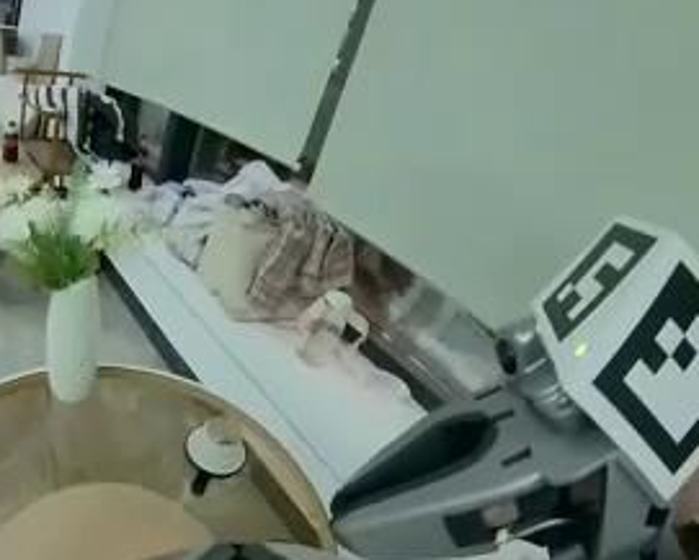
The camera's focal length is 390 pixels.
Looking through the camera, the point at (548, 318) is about 17.3cm away.
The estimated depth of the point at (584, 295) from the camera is 16.0cm.
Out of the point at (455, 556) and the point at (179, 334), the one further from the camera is the point at (179, 334).
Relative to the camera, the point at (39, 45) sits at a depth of 213.4cm.
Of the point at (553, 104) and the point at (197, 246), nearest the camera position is the point at (553, 104).
